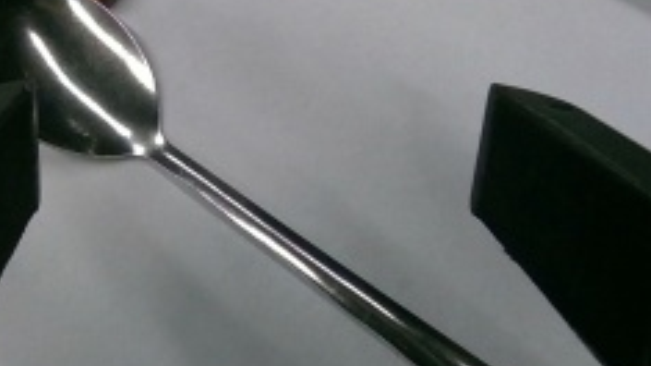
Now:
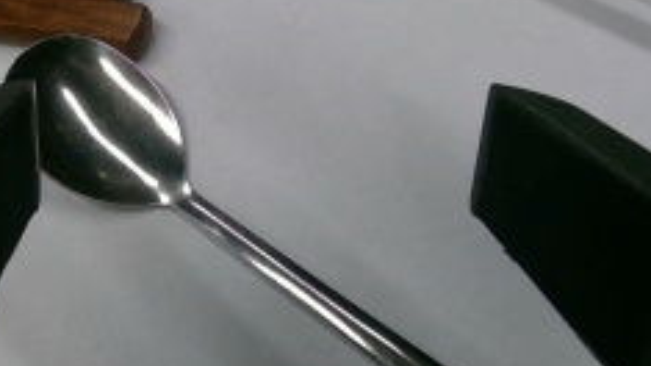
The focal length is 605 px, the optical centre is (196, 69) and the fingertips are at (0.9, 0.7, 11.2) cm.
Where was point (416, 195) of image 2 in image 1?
[399, 149]
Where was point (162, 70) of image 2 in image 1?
[135, 16]
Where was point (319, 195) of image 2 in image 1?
[299, 148]
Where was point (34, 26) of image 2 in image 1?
out of view
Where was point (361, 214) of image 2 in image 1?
[341, 167]
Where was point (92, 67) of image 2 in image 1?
[62, 12]
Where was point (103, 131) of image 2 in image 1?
[73, 79]
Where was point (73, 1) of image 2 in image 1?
out of view
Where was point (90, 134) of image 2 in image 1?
[59, 81]
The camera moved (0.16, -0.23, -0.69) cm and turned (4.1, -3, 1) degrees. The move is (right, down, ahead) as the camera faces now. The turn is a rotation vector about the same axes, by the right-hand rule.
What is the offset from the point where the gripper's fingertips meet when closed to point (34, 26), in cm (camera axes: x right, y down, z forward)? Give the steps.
In image 1: out of view, so can't triangulate
Depth ≈ 17.0 cm
Right of the camera = (x - centre x) · depth / focal length = (34 - 196) · 17.0 / 605 = -4.6 cm
Down from the camera = (y - centre y) · depth / focal length = (26 - 69) · 17.0 / 605 = -1.2 cm
From the fingertips = (right, down, depth) - fingertips = (-4.6, -1.2, 17.0) - (0.9, 0.7, 11.2) = (-5.5, -1.9, 5.8) cm
Between the fingers? no
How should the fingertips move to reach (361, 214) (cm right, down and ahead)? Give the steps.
In image 1: (341, 167)
Lens distortion: small
Corrected for the turn = (341, 167) rotated by (-4.1, 3, -1) degrees = (379, 211)
Shift in x = 379 - 361 = 18 px
Pixels from centre = 379 - 196 = 183 px
Depth = (focal length · move right - pixels from centre · move ahead) / shift = (605 · 0.16 - 183 · (-0.69)) / 18 = (96.8 - (-126.27)) / 18 = 223.07 / 18 = 12.4 cm
Right of the camera = (x - centre x) · depth / focal length = (361 - 196) · 12.4 / 605 = 3.4 cm
Down from the camera = (y - centre y) · depth / focal length = (214 - 69) · 12.4 / 605 = 3.0 cm
From the fingertips = (right, down, depth) - fingertips = (3.4, 3.0, 12.4) - (0.9, 0.7, 11.2) = (2.5, 2.3, 1.2) cm
Between the fingers? no
